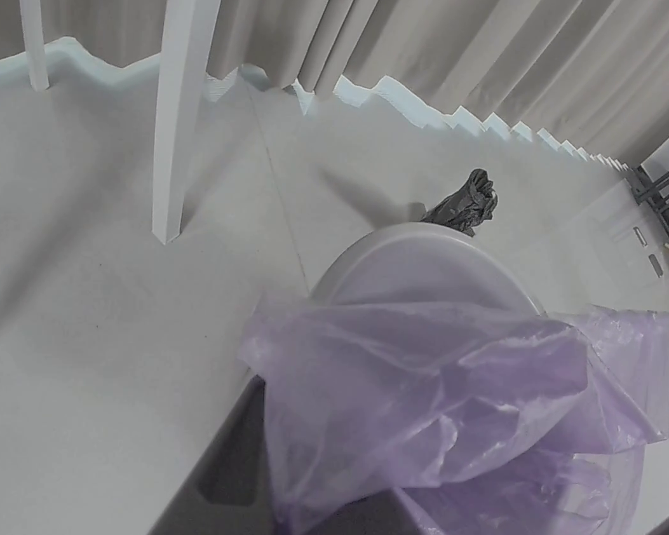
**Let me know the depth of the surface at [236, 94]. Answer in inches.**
That's 21.8 in.

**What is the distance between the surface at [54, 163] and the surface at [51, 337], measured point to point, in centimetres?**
Looks like 24.5 cm.

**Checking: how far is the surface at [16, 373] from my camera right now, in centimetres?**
Depth: 23.6 cm.

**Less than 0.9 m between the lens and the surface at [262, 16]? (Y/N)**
Y

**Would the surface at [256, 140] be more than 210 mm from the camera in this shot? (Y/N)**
Y

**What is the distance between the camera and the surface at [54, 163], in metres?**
The surface at [54, 163] sits about 0.333 m away.

